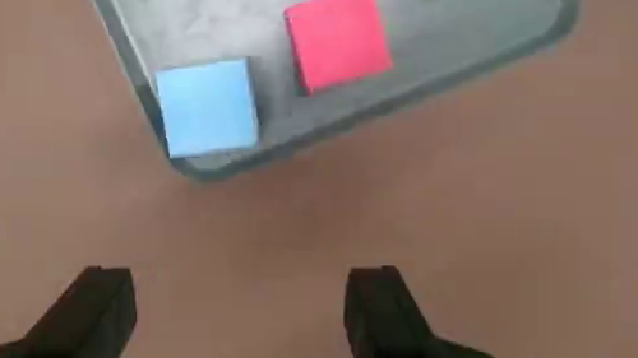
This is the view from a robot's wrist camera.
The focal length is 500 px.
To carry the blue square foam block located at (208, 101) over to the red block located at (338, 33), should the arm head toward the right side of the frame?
yes
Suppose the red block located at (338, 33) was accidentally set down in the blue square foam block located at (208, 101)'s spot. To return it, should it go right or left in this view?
right
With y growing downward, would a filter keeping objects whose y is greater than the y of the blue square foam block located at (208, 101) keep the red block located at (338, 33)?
no
